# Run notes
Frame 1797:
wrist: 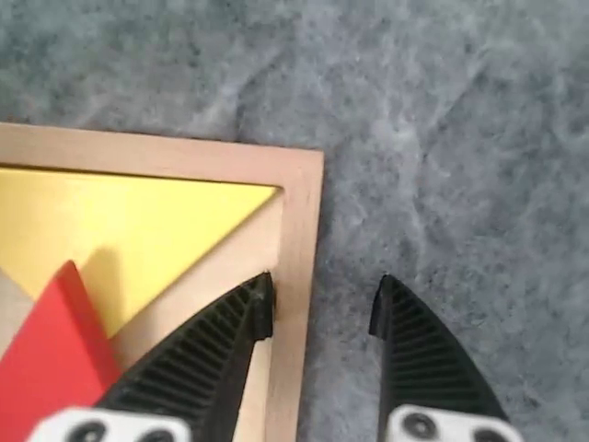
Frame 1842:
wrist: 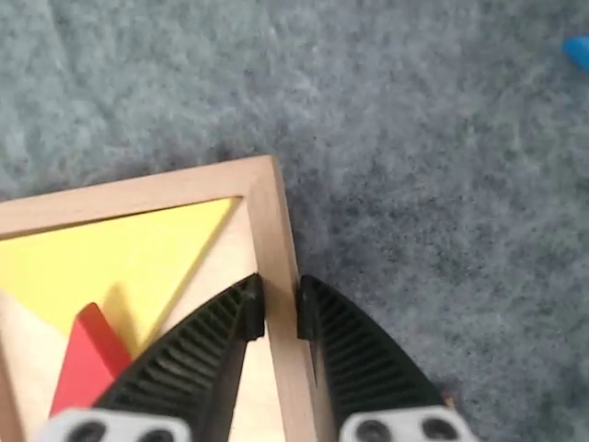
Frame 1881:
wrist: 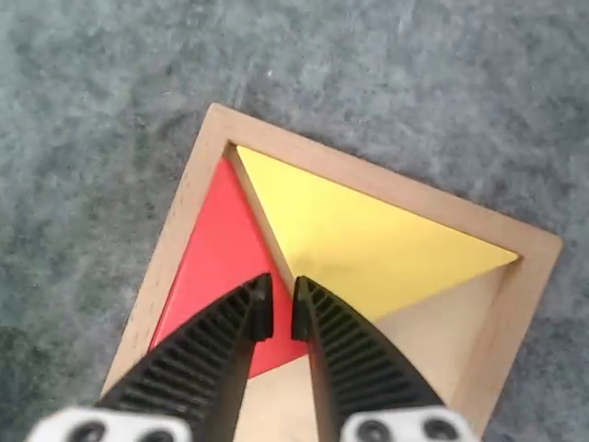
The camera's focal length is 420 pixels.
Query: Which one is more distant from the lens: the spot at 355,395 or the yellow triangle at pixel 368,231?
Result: the yellow triangle at pixel 368,231
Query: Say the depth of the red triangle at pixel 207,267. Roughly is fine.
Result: about 140 mm
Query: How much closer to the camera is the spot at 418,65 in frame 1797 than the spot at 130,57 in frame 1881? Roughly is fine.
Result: 31 mm
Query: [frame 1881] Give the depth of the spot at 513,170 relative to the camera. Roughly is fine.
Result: about 141 mm
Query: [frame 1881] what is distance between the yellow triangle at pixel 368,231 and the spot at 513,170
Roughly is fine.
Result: about 54 mm
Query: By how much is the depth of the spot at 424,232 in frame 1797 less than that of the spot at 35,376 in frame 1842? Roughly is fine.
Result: 30 mm
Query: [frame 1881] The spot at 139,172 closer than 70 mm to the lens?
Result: no
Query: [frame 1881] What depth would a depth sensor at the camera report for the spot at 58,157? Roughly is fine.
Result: about 147 mm
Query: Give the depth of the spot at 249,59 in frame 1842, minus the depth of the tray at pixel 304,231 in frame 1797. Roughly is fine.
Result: 20 mm
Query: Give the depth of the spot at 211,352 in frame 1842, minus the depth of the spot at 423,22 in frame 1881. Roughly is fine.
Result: -47 mm
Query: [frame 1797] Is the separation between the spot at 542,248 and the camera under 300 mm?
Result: yes
